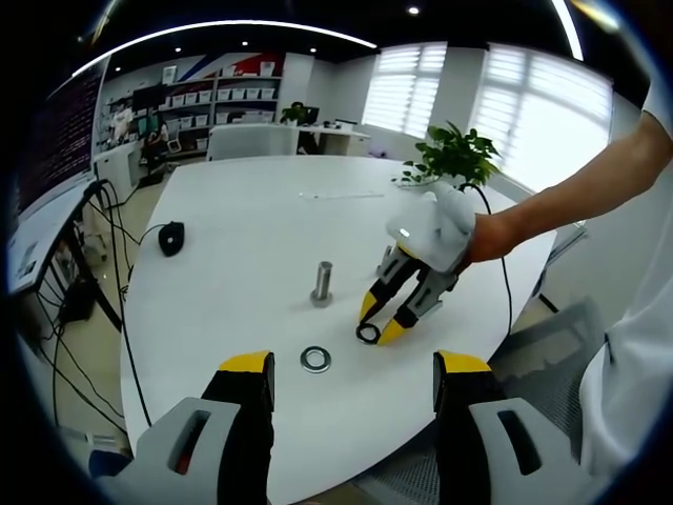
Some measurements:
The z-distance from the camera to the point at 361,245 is 0.5 metres.
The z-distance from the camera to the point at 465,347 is 0.3 metres.
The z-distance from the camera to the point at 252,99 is 3.0 metres.
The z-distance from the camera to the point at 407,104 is 2.7 metres.
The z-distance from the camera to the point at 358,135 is 2.8 metres.
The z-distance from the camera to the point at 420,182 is 1.0 metres.
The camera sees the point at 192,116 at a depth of 2.5 metres.
